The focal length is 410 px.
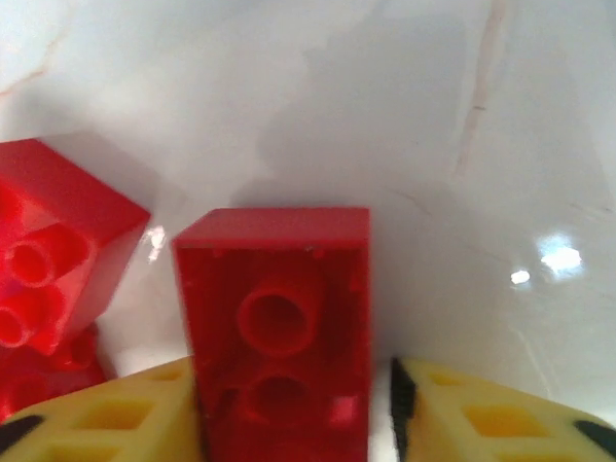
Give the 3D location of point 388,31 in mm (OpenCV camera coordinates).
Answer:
(14, -35, 70)

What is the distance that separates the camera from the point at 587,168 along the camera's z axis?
0.239 feet

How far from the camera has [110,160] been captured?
8.6 centimetres

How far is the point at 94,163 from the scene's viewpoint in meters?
0.087

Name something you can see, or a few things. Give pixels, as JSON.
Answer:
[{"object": "red brick", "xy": [277, 294]}]

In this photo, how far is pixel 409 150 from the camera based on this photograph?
0.076 m

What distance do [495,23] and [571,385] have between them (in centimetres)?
7.5

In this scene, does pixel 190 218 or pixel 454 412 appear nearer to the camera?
pixel 454 412

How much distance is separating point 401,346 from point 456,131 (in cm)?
4.7

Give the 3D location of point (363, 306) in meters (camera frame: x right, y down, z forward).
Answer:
(0.010, 0.013, 0.073)

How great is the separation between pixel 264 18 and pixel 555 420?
0.083m

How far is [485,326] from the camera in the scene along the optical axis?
0.281 feet

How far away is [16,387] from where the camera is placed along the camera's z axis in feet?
0.258

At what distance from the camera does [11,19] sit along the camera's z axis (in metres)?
0.079

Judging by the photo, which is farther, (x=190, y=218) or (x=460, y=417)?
(x=190, y=218)

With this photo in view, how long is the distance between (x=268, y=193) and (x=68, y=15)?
0.052 meters

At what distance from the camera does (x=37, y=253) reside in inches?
2.89
